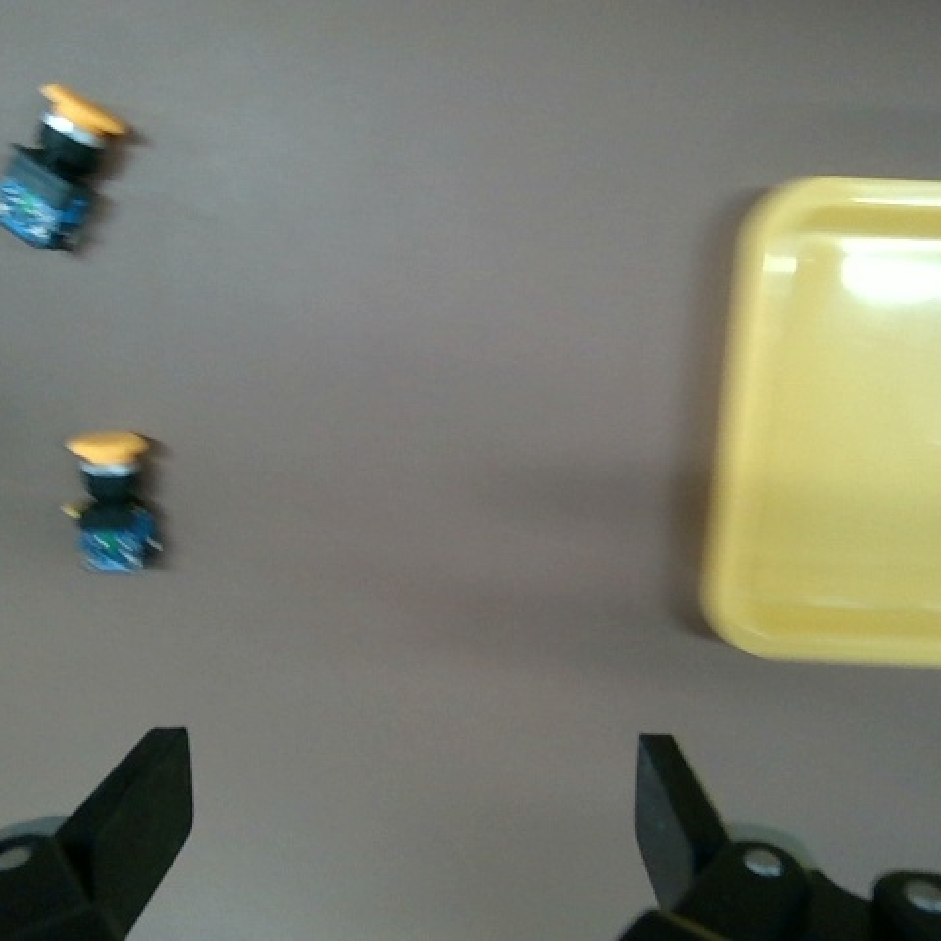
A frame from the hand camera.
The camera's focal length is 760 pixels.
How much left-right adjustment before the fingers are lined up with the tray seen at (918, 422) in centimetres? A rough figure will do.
Best guess: 27 cm right.
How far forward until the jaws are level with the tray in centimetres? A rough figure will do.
The tray: 28 cm.
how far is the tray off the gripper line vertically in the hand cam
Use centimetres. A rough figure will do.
Nudge it 6 cm up.
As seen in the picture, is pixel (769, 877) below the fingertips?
Yes.
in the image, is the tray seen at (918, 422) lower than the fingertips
No.
